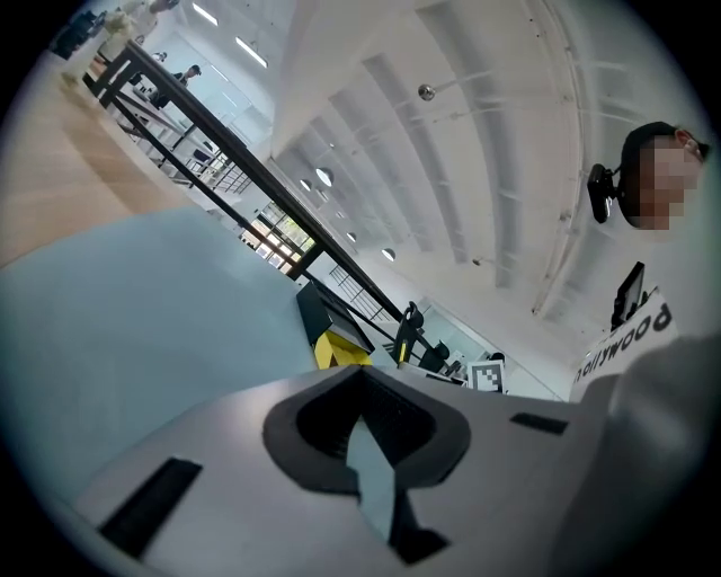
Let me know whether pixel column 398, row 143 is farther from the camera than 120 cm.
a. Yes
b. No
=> a
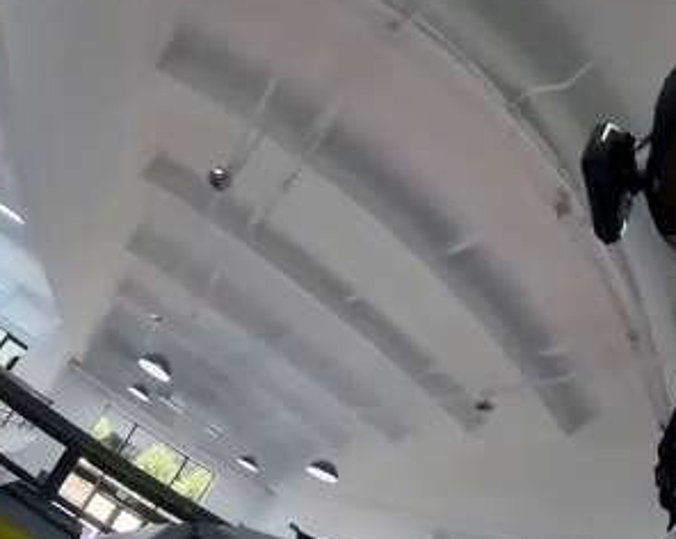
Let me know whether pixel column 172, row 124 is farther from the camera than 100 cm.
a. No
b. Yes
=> b
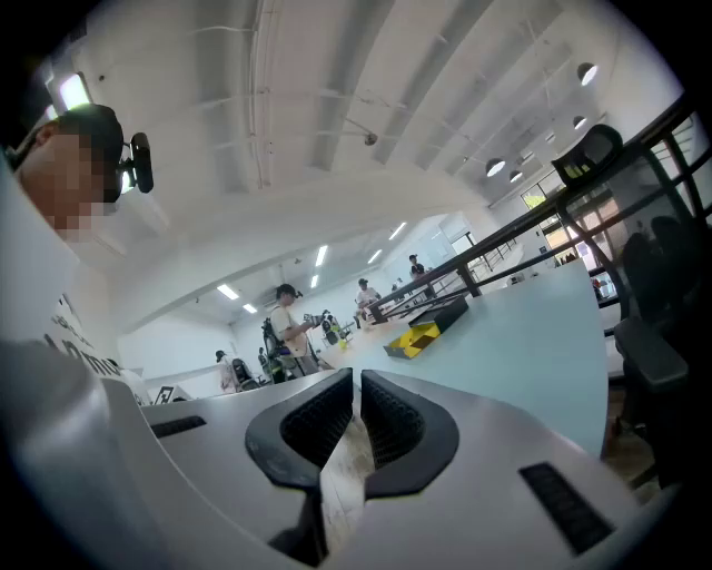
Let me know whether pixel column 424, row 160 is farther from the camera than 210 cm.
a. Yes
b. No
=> a
